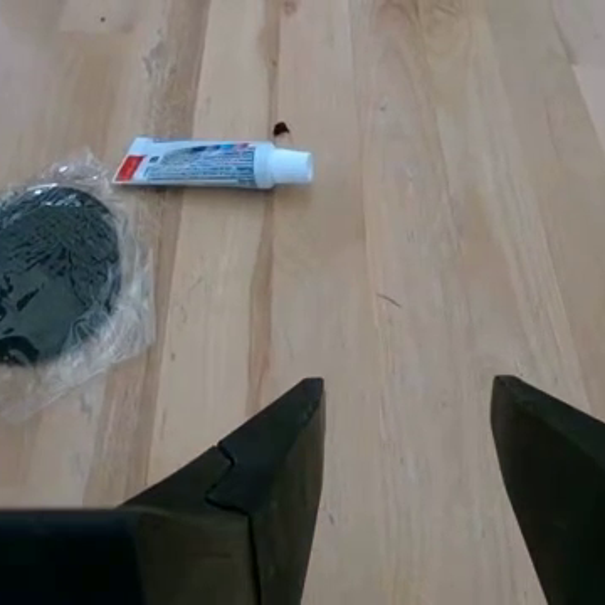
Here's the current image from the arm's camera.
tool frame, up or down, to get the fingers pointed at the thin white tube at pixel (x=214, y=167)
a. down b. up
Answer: b.
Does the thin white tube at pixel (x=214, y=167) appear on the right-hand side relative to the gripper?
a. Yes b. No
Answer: b.
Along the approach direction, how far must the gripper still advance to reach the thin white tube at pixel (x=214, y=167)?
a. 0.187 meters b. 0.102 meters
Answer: a.
